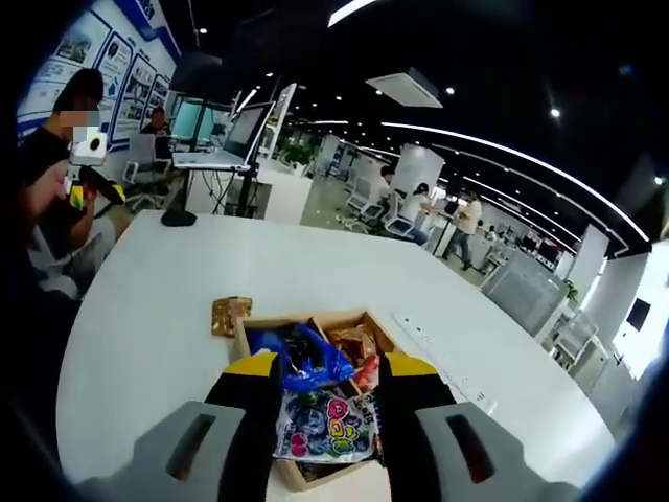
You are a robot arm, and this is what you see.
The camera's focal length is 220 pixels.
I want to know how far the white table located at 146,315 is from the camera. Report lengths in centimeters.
21.6 centimetres or so.
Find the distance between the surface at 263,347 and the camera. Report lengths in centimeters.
The camera is 19.7 centimetres from the surface at 263,347.
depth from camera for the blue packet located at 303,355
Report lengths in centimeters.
Roughly 19.1 centimetres from the viewpoint.
